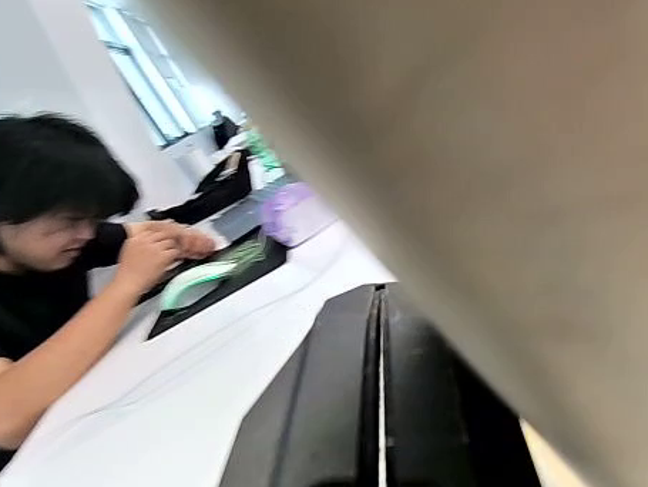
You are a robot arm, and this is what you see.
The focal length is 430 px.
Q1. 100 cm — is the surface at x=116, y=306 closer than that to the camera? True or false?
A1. True

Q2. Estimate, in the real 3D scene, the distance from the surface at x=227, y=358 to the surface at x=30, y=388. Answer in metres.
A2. 0.33 m

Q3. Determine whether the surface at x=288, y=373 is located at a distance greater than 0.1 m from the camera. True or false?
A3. False

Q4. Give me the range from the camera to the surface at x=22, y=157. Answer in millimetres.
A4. 734 mm

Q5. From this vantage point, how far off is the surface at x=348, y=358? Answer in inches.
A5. 3 in

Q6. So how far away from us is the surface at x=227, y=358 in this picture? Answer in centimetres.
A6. 47 cm

